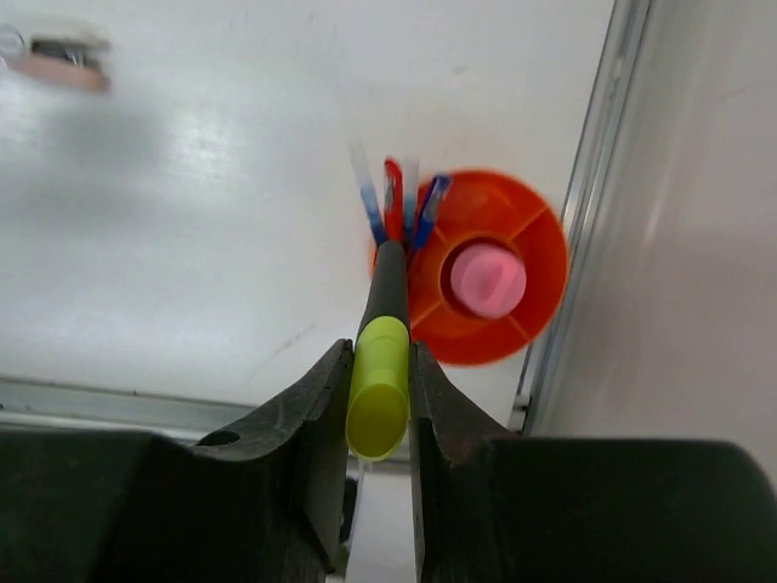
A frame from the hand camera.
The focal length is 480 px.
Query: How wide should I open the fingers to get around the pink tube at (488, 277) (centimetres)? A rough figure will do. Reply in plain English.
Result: The real width of the pink tube at (488, 277) is roughly 5 cm.
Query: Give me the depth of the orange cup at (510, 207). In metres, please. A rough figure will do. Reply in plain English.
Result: The orange cup at (510, 207) is at a depth of 0.39 m.
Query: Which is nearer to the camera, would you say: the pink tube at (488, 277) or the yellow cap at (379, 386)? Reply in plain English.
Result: Of the pink tube at (488, 277) and the yellow cap at (379, 386), the shallower in depth is the yellow cap.
